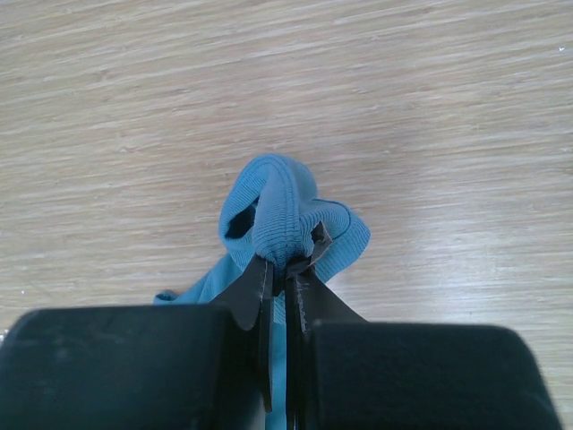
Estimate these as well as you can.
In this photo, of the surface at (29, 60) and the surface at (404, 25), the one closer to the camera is the surface at (404, 25).
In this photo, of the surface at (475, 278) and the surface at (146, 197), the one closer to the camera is the surface at (475, 278).
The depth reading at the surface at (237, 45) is 33.8 centimeters.
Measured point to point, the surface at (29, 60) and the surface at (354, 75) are 35.5 centimeters apart.
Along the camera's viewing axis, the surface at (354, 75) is 31.8 centimeters out.
